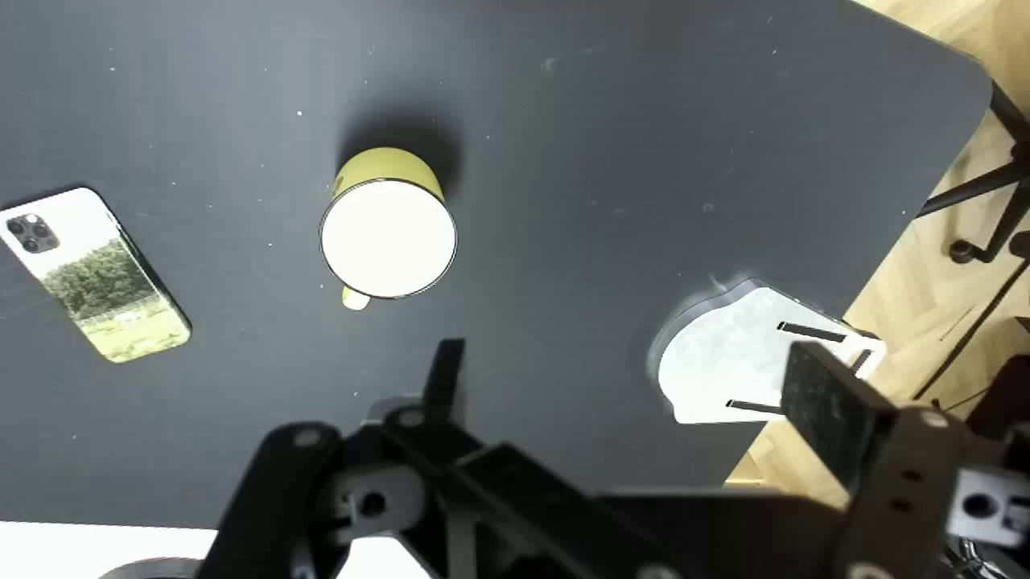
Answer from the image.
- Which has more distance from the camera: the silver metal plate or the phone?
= silver metal plate
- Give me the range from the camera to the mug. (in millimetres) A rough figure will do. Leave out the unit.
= 413
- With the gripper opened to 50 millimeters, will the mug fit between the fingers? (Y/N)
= N
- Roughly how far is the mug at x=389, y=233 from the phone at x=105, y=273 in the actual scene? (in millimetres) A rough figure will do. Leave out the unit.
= 246
